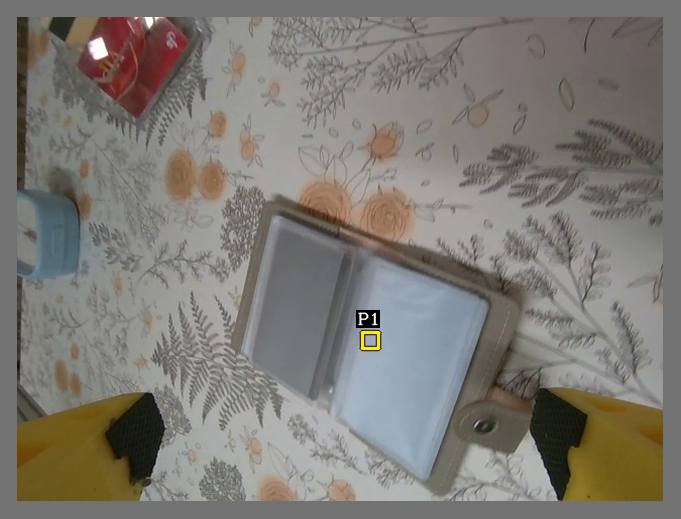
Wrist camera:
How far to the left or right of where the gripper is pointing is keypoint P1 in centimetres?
1.4 cm right
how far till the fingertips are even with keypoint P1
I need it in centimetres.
9.5 cm
